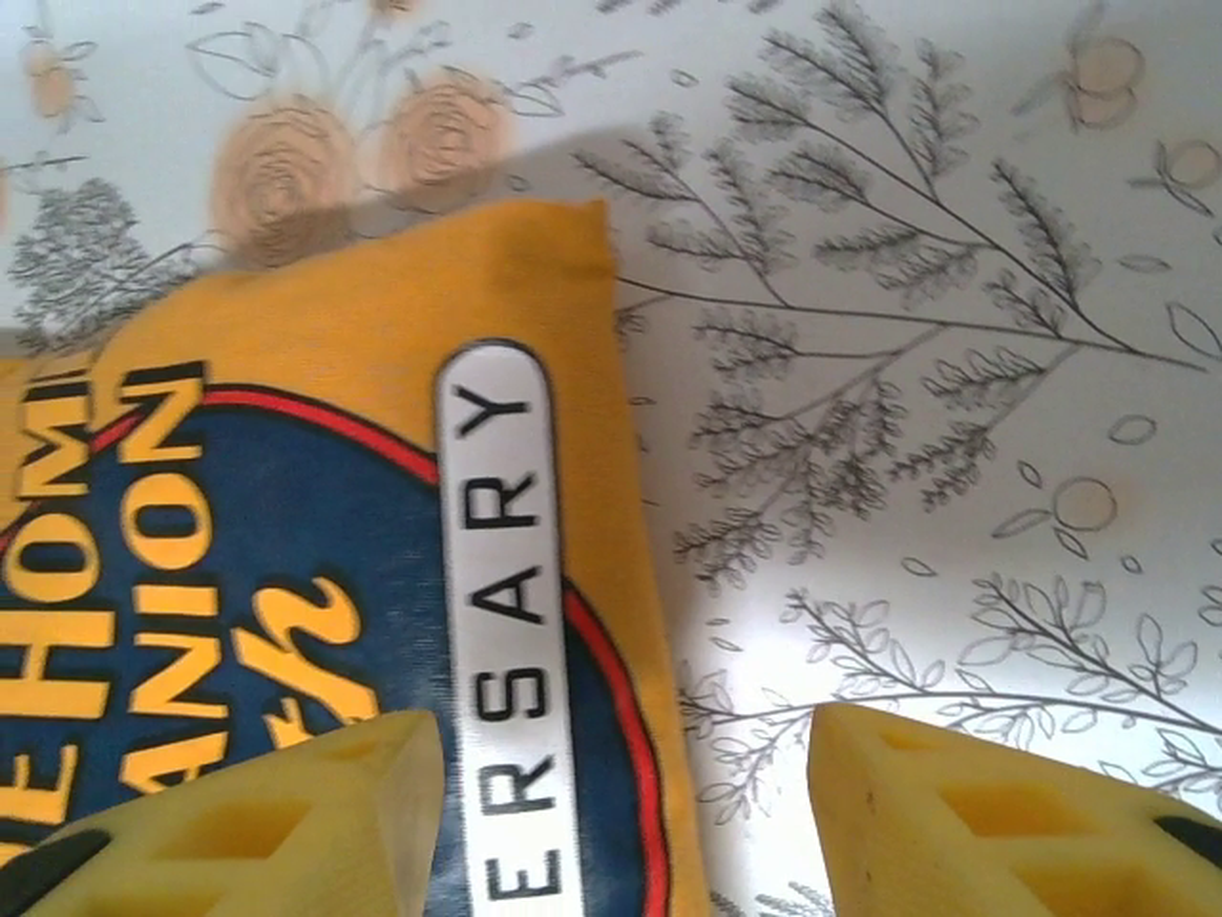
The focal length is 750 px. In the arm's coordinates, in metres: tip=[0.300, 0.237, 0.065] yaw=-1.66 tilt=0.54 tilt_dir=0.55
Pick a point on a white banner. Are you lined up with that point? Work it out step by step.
White banner: at (501, 612)
Spot straight below the gripper: (713, 641)
Error right in the picture ≈ -0.025 m
Error up in the picture ≈ 0.011 m
Picture right, in the arm's axes = (cos(yaw), sin(yaw)) = (cos(-1.66), sin(-1.66)) = (-0.089, -0.996)
Picture up, in the arm's axes = (-sin(yaw), cos(yaw)) = (0.996, -0.089)
Move = error right × picture right + error up × picture up = -0.025 × (-0.089, -0.996) + 0.011 × (0.996, -0.089) = (0.013, 0.024) m
Target = tip + move = (0.300, 0.237) + (0.013, 0.024) = (0.313, 0.261) m
Distance to move = √(0.013² + 0.024²) = 0.027 m
Lined up (within 0.02 m)? 0.027 ≥ 0.02, so no
